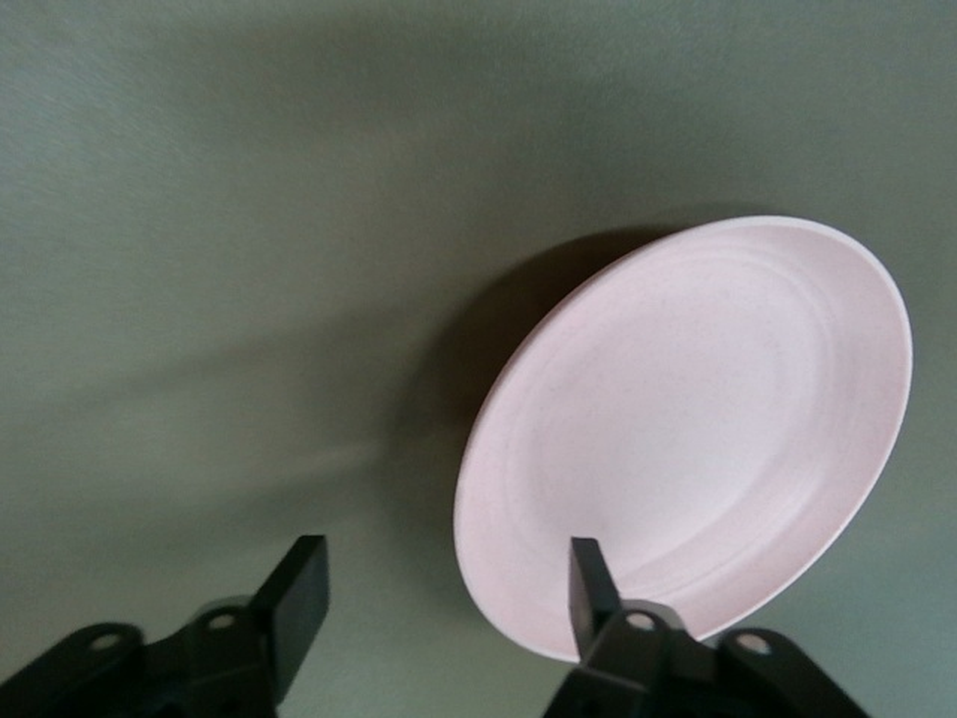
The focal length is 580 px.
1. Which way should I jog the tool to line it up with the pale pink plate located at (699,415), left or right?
right
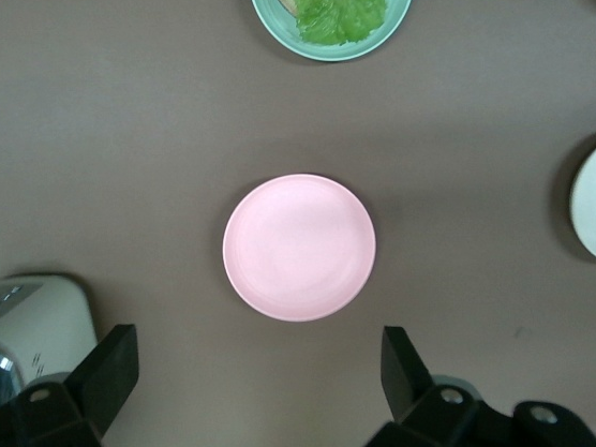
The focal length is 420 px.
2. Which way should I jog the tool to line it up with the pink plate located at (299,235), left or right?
right
